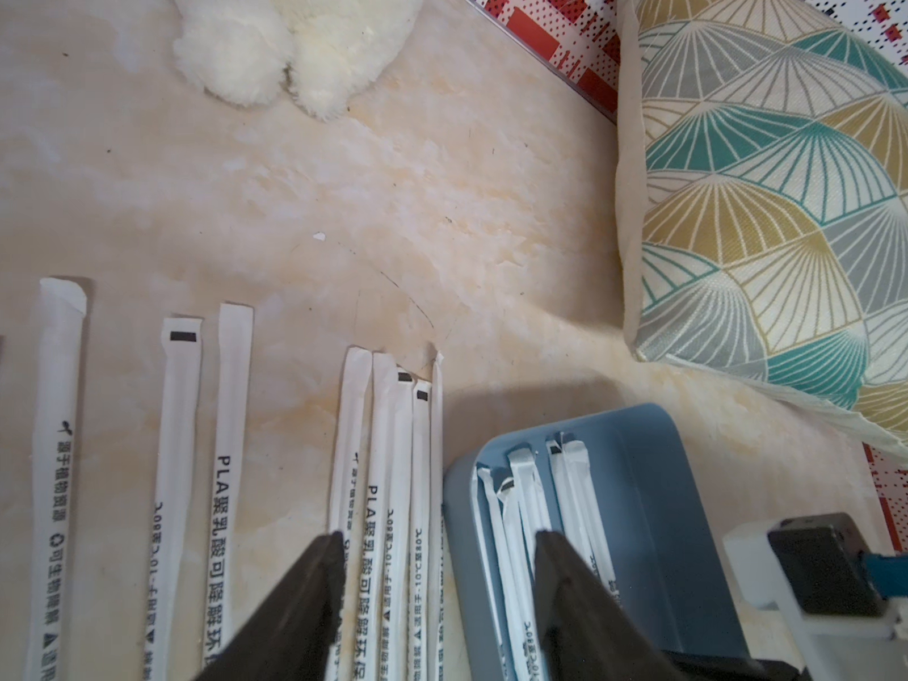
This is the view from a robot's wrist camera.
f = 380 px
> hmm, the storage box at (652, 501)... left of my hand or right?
To bring the tool in line with the storage box at (652, 501), nudge it right.
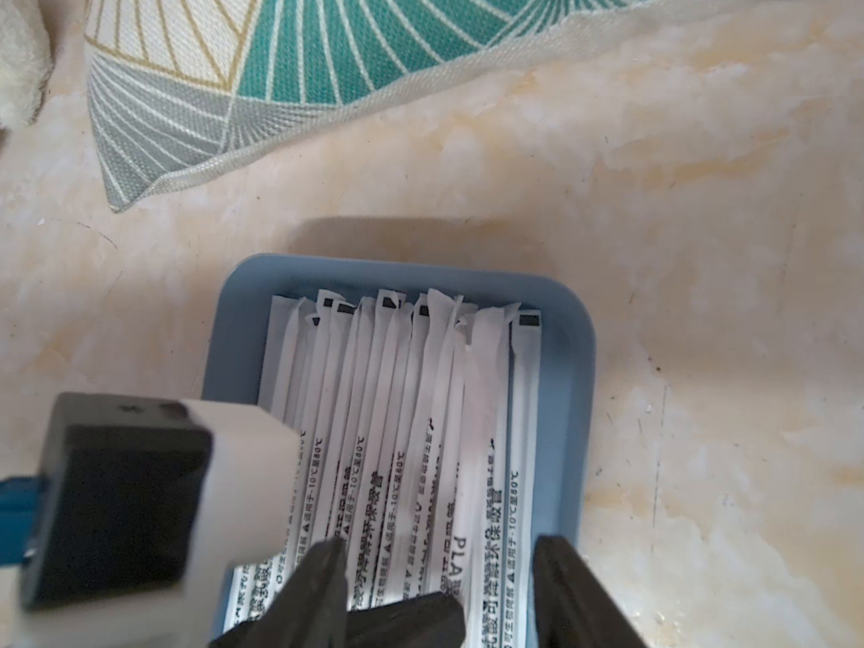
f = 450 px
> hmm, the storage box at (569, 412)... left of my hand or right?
To bring the tool in line with the storage box at (569, 412), nudge it right.
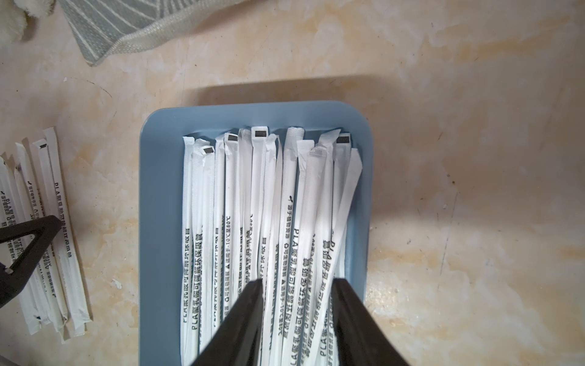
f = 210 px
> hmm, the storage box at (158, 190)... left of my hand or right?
To bring the tool in line with the storage box at (158, 190), nudge it left.
